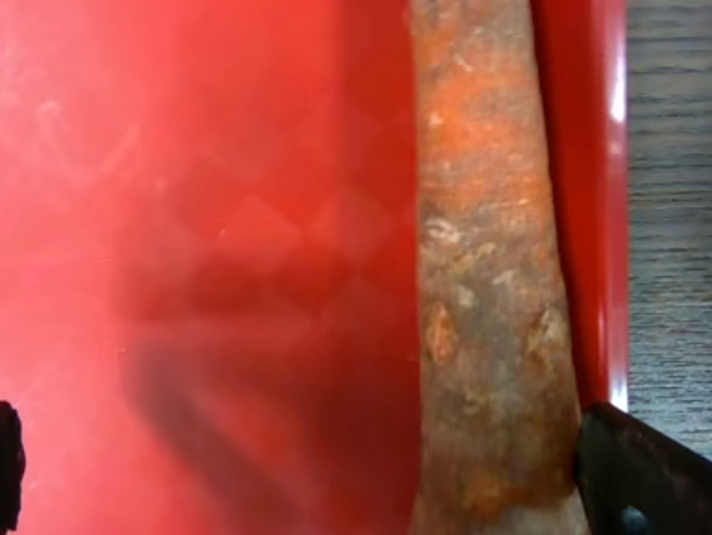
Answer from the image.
For a straight-on approach to the orange-brown carrot-like stick @ (500, 415), shift the end effector 33 mm right and 2 mm up.
